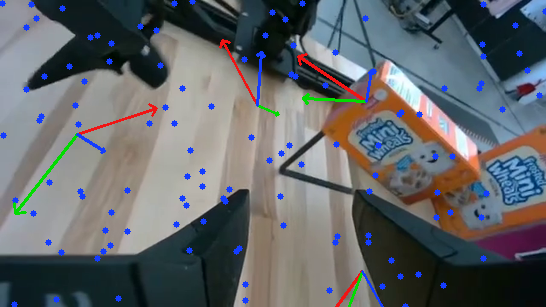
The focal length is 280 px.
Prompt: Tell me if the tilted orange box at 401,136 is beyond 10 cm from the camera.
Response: Yes

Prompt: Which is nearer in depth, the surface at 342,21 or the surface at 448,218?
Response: The surface at 448,218

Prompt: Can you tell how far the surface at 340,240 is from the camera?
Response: About 40.8 cm

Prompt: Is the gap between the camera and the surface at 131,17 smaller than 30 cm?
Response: Yes

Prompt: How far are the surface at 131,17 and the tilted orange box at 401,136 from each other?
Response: About 21.8 cm

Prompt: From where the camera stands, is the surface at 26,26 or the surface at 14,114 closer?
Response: The surface at 14,114

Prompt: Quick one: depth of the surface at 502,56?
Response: About 410.7 cm

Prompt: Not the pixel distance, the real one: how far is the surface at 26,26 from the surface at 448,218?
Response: About 52.0 cm

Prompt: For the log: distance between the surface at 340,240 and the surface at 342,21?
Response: About 311.1 cm

